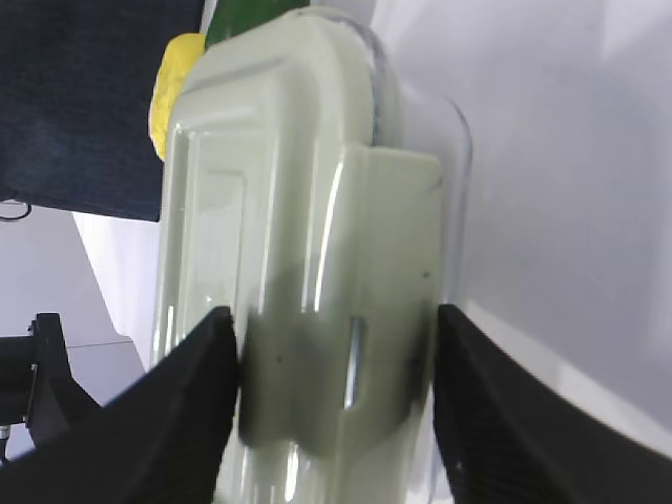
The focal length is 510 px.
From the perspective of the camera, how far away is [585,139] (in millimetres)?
123

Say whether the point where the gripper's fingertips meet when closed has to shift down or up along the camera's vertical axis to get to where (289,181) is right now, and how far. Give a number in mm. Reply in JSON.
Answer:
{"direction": "up", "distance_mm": 36}

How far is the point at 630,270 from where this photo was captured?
11.4 cm

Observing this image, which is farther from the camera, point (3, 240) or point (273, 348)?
point (3, 240)

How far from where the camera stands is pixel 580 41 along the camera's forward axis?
12.4 centimetres

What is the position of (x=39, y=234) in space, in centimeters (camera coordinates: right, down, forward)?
(-69.8, 0.3, 121.3)

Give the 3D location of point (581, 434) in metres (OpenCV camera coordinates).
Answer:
(0.033, 0.027, 0.071)

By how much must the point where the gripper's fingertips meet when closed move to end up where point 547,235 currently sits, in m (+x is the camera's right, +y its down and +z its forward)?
(0.054, -0.025, 0.009)

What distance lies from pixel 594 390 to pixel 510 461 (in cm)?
6.0

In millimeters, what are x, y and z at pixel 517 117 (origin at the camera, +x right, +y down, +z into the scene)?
(48, -31, 138)

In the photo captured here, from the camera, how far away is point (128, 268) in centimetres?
43.5

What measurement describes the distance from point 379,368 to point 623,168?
0.231 feet

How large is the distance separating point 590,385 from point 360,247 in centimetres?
6.8

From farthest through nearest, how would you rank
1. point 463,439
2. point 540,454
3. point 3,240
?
point 3,240, point 463,439, point 540,454

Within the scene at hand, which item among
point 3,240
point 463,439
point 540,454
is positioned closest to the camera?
point 540,454

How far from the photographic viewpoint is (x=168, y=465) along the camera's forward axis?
0.233 feet

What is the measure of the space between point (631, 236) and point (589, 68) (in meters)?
0.041

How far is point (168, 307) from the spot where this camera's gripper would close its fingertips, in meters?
0.060

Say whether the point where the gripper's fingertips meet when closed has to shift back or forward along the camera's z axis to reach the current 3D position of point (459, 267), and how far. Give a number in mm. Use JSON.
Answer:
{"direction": "forward", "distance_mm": 31}

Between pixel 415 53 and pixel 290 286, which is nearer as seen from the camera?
pixel 290 286

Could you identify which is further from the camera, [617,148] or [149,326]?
[149,326]

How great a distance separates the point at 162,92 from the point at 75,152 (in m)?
0.113

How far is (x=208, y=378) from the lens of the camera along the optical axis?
92mm

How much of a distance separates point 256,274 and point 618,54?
94 mm

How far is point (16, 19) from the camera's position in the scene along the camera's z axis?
0.264 metres

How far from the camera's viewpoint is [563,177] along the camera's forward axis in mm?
127

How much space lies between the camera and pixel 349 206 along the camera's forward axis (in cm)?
9.4
